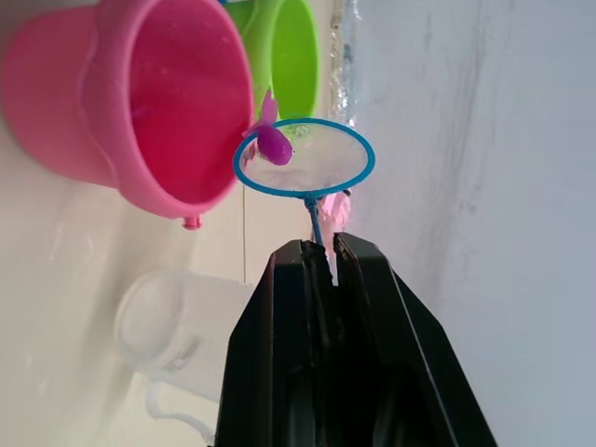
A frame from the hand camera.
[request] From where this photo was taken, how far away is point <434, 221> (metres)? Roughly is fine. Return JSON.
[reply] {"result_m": 0.80}
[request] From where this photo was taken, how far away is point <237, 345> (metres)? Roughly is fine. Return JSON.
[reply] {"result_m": 0.07}
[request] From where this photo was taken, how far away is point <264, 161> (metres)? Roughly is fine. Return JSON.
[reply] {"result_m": 0.19}
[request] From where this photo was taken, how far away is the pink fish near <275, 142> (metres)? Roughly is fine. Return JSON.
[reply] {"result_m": 0.19}
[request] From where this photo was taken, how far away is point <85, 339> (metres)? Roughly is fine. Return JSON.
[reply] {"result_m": 0.26}
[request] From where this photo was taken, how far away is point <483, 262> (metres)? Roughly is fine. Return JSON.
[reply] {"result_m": 0.76}
